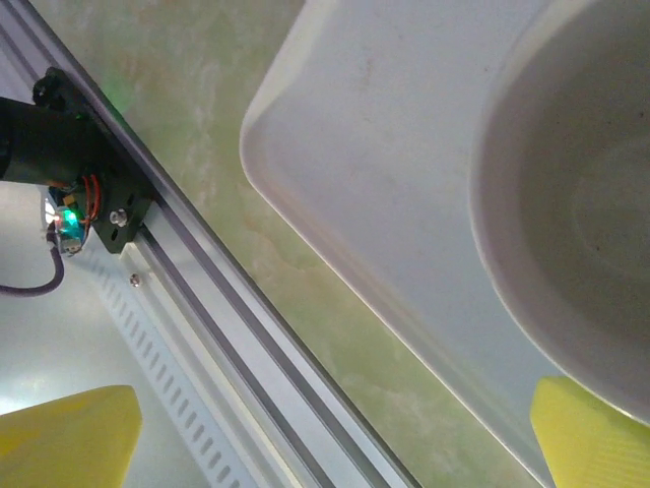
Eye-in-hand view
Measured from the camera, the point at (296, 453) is twenty-three centimetres away.
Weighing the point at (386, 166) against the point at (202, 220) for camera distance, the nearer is the point at (386, 166).
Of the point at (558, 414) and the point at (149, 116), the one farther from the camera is the point at (149, 116).
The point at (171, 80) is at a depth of twenty-nine centimetres.
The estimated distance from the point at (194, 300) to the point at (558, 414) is twenty-four centimetres.
